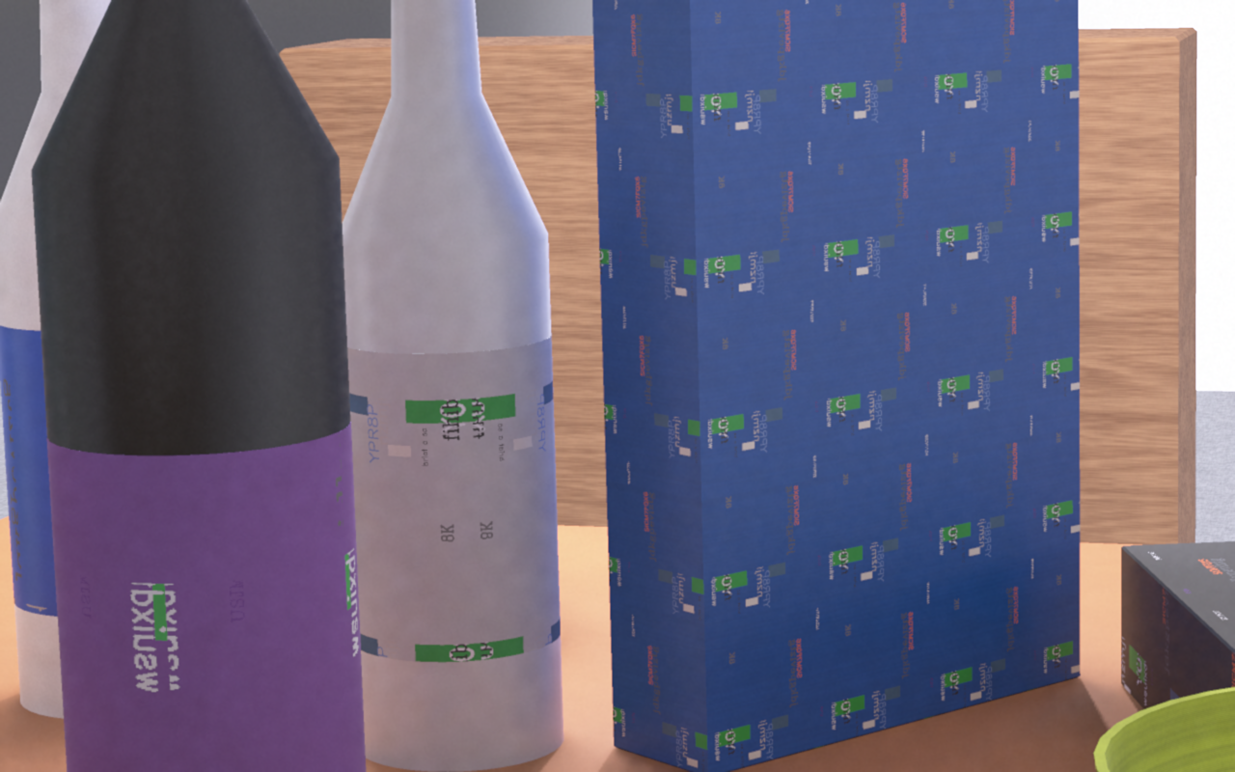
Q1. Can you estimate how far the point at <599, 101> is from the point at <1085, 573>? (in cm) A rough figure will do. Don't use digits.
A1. Forty-one centimetres.

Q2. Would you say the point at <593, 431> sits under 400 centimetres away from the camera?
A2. Yep.

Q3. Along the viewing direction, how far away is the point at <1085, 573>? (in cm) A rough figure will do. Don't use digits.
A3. One hundred thirty-three centimetres.

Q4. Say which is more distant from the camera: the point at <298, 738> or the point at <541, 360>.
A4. The point at <541, 360>.

